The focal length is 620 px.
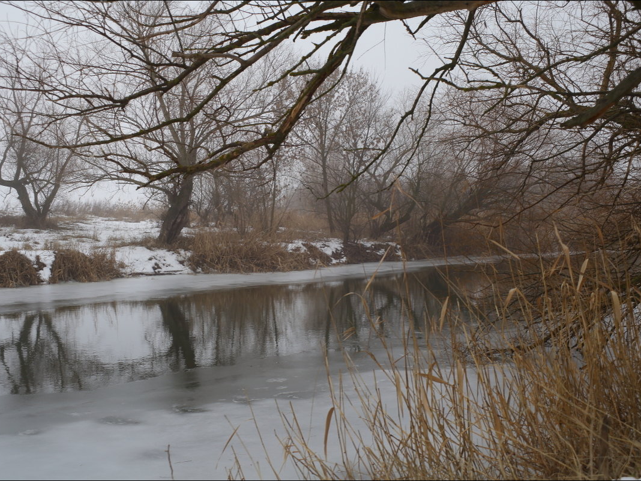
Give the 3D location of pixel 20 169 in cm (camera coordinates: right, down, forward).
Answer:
(-901, -215, 1876)

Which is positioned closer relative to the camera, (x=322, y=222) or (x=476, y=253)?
(x=476, y=253)

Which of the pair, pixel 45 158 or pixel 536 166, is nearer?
pixel 536 166

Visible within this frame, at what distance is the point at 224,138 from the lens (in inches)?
130

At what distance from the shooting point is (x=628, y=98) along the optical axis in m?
3.84

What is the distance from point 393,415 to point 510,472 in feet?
4.57

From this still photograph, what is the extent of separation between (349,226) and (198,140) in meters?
5.54

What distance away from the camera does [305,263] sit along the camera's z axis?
1531 cm

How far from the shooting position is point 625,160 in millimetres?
3968

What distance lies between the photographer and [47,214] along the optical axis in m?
17.8

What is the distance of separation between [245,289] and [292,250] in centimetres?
491

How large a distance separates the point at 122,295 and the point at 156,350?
3.83m

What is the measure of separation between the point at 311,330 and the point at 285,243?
8453mm

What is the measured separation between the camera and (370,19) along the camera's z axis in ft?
9.71

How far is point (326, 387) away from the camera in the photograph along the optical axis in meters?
4.84

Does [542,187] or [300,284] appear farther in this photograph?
[300,284]

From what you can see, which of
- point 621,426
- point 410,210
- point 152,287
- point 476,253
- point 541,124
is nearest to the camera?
point 621,426

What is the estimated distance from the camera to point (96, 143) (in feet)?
10.1

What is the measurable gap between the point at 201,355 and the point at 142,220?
1603 cm

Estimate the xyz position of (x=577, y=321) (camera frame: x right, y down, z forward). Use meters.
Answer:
(1.47, 0.46, 3.57)

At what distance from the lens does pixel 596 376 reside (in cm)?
262

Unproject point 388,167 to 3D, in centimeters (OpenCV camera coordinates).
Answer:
(210, -225, 1916)

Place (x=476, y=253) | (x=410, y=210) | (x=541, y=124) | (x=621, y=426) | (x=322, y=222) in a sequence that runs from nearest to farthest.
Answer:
(x=621, y=426), (x=541, y=124), (x=476, y=253), (x=410, y=210), (x=322, y=222)
